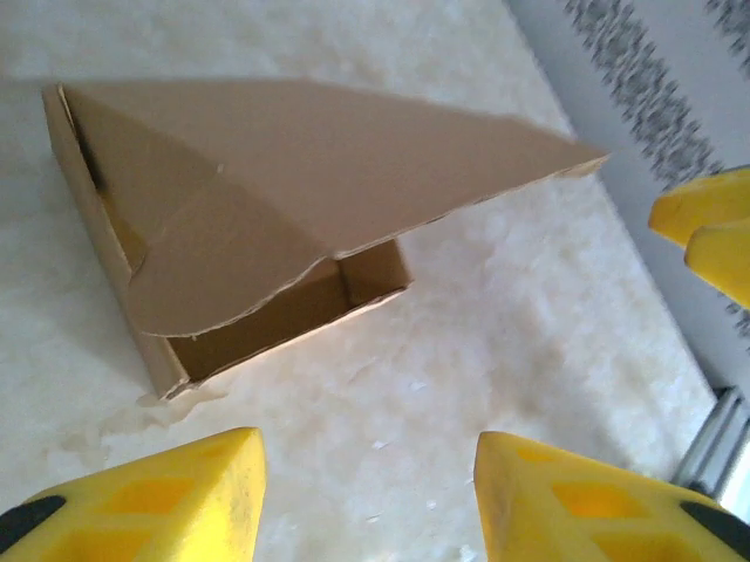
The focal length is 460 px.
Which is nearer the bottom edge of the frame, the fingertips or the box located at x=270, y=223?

The fingertips

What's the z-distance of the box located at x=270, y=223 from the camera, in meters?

Around 0.106 meters

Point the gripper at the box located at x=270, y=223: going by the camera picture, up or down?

Up

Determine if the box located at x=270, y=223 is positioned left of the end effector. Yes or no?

Yes

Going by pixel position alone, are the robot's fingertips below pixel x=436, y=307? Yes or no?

Yes

